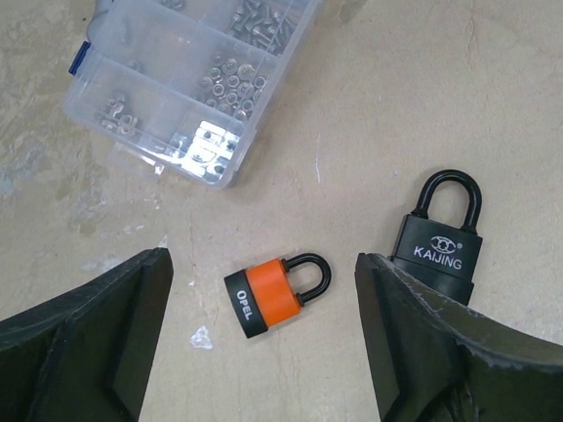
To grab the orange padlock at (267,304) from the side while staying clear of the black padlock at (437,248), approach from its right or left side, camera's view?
left
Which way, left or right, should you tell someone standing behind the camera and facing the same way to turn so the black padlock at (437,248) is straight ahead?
right
